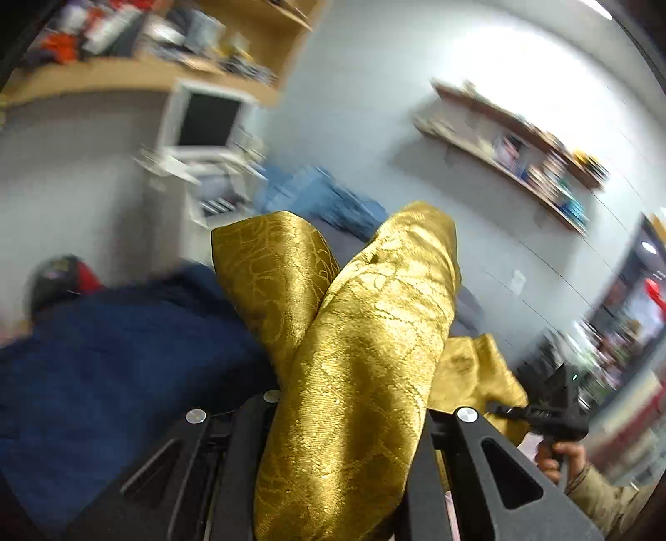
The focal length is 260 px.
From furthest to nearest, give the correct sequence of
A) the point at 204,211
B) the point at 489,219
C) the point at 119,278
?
the point at 489,219, the point at 119,278, the point at 204,211

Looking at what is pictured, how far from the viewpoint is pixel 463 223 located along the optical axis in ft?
4.684

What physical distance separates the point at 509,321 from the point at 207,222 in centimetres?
176.5

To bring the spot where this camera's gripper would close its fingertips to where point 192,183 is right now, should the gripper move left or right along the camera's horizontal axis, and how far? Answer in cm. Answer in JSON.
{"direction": "left", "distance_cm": 42.4}

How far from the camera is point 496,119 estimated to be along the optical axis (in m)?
1.008

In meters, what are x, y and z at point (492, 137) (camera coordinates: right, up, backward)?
(0.934, 0.830, -1.097)

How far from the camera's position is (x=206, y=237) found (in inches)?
33.25

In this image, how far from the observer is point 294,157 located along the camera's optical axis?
6.540 feet

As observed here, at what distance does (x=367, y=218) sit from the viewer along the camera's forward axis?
5.032 ft

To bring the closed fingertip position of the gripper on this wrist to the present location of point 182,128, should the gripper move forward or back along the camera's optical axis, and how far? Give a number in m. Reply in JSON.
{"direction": "forward", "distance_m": 0.543}

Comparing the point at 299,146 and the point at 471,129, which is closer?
the point at 471,129

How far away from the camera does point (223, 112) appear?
77.7 cm

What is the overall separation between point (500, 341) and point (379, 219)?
3.843 feet

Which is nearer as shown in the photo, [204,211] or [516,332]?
[204,211]

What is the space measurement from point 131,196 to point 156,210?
1.276 feet

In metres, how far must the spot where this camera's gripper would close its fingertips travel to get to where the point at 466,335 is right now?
1.058

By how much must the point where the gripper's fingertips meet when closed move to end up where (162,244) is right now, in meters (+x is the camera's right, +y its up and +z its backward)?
(-0.654, 0.175, -0.696)

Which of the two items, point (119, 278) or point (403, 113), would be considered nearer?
point (119, 278)

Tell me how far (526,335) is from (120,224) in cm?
246.4

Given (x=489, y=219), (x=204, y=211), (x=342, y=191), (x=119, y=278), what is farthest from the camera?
(x=342, y=191)

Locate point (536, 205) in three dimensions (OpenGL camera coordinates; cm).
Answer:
(122.6, 44.8, -111.3)

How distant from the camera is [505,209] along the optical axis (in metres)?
1.243

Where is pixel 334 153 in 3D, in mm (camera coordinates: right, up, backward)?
(18, 971, -1796)

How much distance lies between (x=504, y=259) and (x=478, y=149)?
0.681 meters

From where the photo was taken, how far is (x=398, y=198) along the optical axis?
163.0 cm

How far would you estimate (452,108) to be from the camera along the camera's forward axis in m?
1.187

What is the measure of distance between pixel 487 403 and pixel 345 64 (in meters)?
2.262
